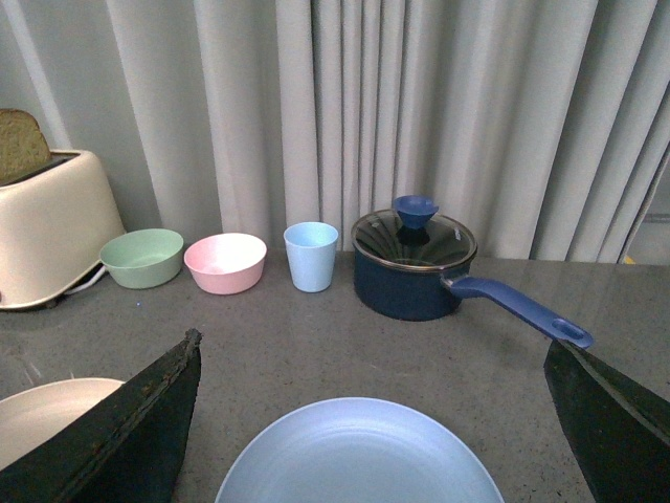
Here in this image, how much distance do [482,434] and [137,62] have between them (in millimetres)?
622

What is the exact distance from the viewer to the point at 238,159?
2.054 feet

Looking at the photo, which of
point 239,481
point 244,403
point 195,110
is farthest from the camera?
point 195,110

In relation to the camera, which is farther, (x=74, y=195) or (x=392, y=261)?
(x=74, y=195)

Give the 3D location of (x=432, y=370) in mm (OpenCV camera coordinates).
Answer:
(111, 130, 474)

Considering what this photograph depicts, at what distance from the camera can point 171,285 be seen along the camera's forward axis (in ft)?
2.019

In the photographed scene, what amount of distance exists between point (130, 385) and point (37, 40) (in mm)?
679

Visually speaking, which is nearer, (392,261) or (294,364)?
(294,364)

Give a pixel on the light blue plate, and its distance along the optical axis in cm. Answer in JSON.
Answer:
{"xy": [361, 457], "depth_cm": 37.0}

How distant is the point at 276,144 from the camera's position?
647mm

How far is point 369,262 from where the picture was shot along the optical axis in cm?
53.8

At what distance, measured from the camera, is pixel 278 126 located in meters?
0.627

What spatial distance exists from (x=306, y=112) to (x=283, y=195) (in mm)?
157

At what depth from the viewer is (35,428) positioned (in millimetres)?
385

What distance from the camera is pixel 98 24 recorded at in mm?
575

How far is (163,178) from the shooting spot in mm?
657

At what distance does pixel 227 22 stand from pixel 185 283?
364 mm

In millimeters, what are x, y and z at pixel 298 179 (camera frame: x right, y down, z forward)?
(-56, -118, 640)
